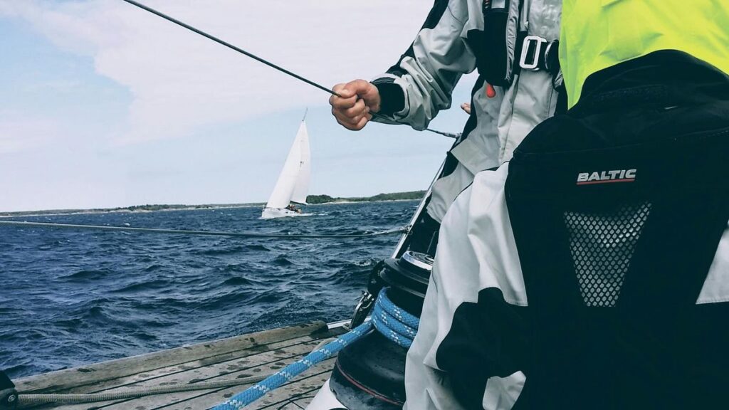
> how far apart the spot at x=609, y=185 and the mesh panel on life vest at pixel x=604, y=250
I get 0.12 m.
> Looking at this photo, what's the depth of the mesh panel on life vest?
Somewhere near 1.36 m.
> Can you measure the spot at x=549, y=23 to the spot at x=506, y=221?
About 0.81 m apart.
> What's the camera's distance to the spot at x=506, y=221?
Approximately 1.40 m.
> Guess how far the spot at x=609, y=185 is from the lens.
About 1.33 m.
